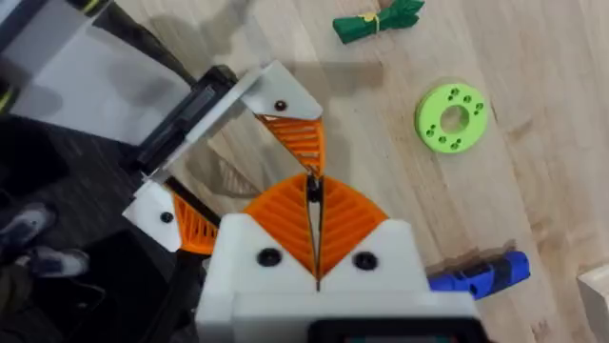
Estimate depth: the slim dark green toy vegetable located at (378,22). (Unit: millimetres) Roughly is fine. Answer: 396 millimeters
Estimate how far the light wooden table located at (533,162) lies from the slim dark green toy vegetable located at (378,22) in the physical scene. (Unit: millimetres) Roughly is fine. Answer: 291 millimeters
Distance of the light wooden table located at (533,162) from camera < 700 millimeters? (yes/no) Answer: yes
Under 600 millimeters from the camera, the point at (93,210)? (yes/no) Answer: no
